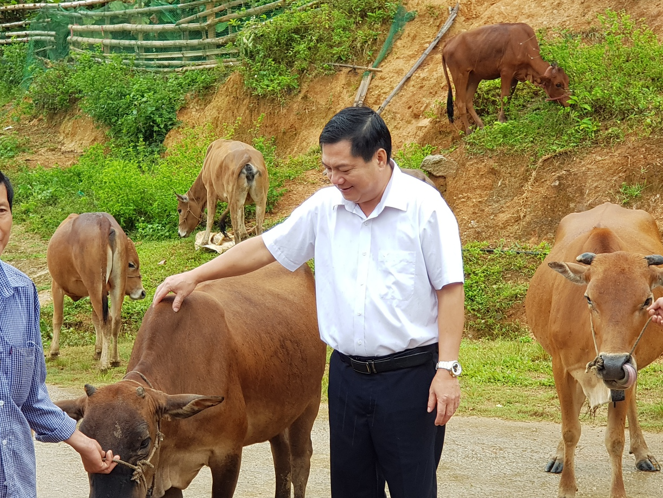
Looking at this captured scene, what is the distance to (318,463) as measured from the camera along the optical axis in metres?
7.38

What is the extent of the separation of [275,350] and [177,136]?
49.3 feet

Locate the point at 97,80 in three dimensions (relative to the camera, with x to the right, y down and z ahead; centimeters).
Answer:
(-508, -365, 2133)

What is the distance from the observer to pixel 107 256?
1054 cm

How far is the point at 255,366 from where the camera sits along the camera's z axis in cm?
515

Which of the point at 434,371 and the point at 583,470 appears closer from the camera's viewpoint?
the point at 434,371

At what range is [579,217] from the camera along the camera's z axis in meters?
8.38

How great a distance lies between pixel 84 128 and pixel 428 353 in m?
18.9

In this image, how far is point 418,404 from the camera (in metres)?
4.16

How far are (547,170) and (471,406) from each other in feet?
19.0

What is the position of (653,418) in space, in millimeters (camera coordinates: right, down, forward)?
(2759, 1450, 8245)

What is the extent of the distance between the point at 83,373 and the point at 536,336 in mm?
5171

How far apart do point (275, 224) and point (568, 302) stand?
389 inches

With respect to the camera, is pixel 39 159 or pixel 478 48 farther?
pixel 39 159

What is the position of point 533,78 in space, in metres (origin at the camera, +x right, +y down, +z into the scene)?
(3.02, -2.54, 14.68)

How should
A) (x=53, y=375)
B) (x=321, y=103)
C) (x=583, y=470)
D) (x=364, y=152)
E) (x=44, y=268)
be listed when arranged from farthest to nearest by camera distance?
1. (x=321, y=103)
2. (x=44, y=268)
3. (x=53, y=375)
4. (x=583, y=470)
5. (x=364, y=152)

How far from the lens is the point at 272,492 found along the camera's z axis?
22.3ft

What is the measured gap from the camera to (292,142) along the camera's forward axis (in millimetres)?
18253

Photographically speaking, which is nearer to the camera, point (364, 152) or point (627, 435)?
point (364, 152)

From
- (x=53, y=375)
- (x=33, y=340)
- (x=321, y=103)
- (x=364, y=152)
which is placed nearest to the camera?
(x=33, y=340)

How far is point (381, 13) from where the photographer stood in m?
18.2

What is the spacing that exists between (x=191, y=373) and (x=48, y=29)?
23363 mm

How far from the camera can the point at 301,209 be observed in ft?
14.9
